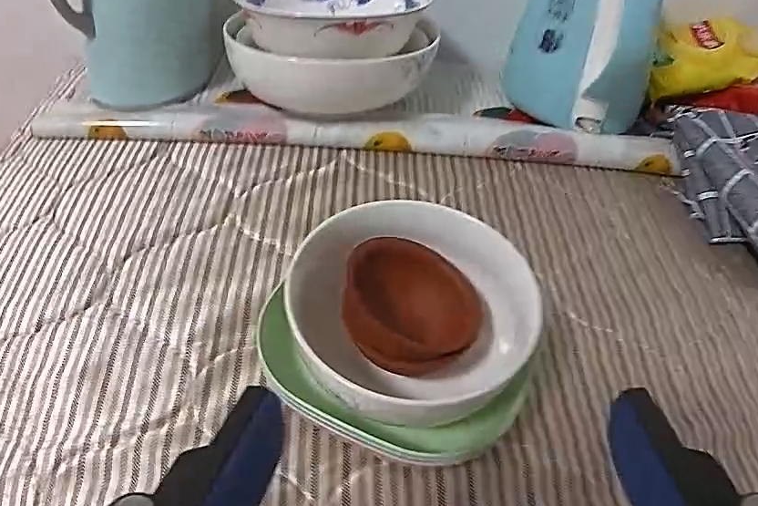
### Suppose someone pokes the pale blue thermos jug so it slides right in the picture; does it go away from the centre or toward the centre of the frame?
Toward the centre

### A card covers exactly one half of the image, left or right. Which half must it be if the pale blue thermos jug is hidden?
Left

